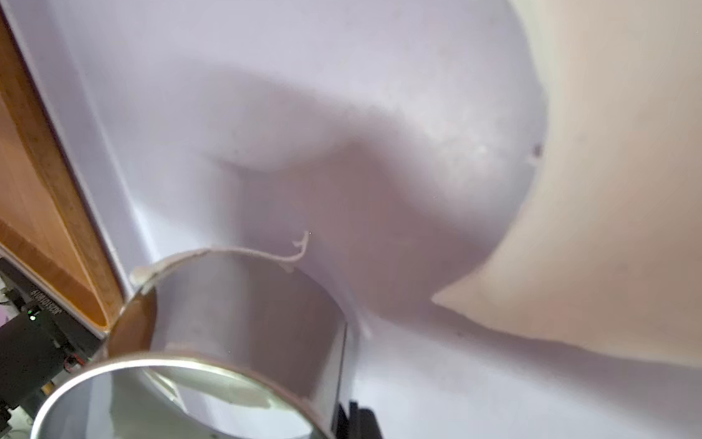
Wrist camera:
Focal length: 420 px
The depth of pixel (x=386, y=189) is 0.093 meters.
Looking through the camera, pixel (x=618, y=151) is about 0.062 meters away.
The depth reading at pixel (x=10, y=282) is 0.398 meters.
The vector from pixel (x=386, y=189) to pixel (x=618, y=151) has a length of 0.045 meters.
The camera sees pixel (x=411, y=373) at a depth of 0.127 meters.
